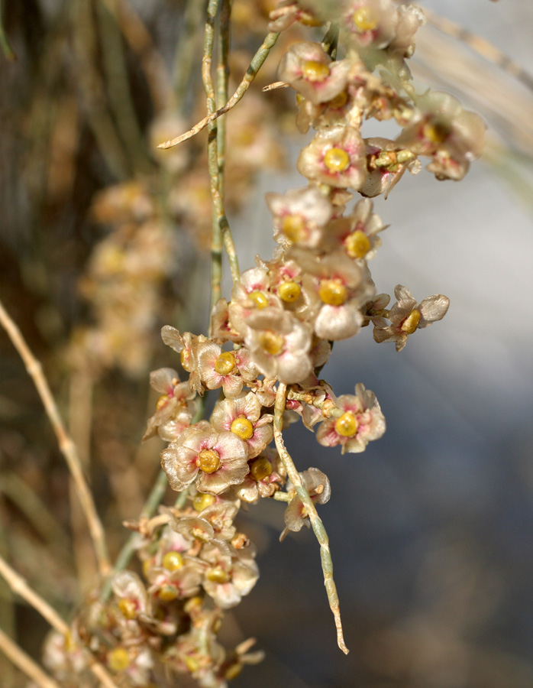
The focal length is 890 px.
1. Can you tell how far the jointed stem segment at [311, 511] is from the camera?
I'd estimate 8.6 cm.
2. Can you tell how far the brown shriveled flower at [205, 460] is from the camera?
I'd estimate 9.0 cm.
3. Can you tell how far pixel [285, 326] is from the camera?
I'd estimate 8.3 cm.
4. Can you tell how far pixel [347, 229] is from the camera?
I'd estimate 8.3 cm.
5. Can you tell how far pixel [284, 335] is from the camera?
I'd estimate 8.3 cm.
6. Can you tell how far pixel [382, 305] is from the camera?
I'd estimate 9.4 cm.
